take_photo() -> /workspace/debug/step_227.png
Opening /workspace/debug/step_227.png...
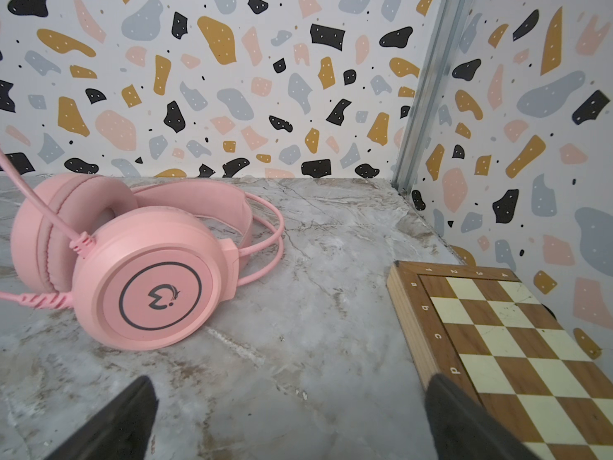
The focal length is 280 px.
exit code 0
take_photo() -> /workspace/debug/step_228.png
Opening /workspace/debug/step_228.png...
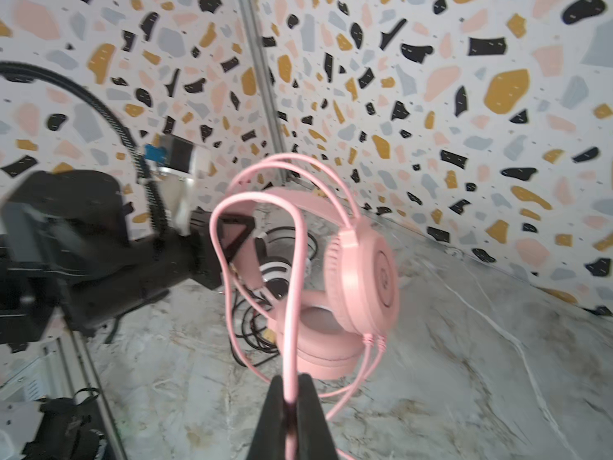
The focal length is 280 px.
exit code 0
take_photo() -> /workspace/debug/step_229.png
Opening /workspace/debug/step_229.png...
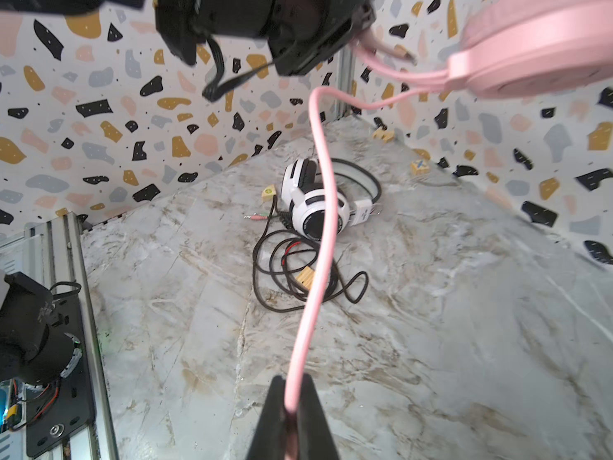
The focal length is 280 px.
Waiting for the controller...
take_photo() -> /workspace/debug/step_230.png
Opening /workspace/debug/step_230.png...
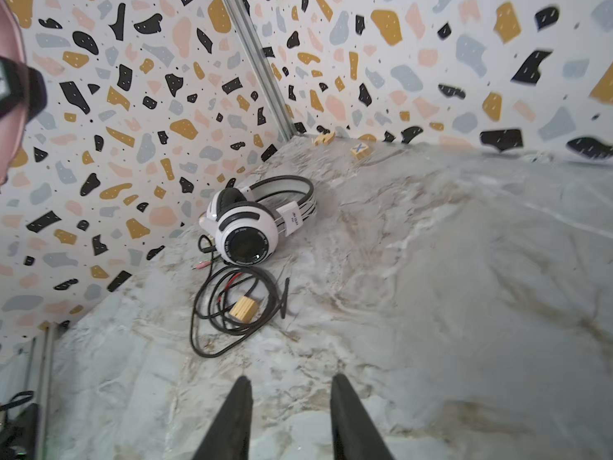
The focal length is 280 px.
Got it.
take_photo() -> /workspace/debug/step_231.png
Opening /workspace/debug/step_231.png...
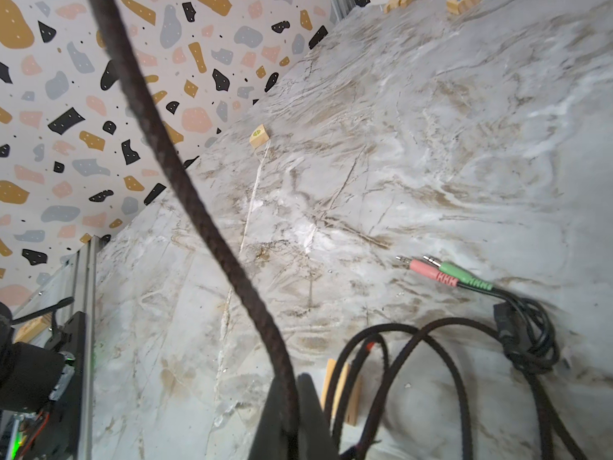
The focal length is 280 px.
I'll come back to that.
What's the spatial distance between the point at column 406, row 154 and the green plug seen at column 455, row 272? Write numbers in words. fourteen centimetres
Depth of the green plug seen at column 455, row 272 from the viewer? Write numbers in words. twenty centimetres
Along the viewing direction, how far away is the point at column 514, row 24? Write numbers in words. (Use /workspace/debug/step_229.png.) eighteen centimetres
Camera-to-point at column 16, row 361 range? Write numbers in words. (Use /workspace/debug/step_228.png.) sixty-one centimetres
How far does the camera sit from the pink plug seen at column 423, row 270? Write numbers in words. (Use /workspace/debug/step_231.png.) twenty-one centimetres
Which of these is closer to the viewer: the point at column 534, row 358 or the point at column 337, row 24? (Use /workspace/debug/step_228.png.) the point at column 534, row 358
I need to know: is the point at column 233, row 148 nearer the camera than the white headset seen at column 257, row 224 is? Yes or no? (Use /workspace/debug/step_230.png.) no
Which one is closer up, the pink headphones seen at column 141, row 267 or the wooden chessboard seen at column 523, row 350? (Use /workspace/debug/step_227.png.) the pink headphones
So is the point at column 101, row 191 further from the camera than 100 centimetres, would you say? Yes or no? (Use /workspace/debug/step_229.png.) no
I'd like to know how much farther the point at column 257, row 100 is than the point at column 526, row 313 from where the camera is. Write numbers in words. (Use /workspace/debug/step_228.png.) twenty-seven centimetres
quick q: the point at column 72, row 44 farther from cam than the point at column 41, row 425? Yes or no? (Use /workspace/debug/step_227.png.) yes
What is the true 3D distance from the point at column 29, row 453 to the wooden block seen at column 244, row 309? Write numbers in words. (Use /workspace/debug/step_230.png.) thirty-four centimetres
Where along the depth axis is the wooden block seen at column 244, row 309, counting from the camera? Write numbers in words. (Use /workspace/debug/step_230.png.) thirty-eight centimetres
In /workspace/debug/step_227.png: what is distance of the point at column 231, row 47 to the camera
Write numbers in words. forty centimetres
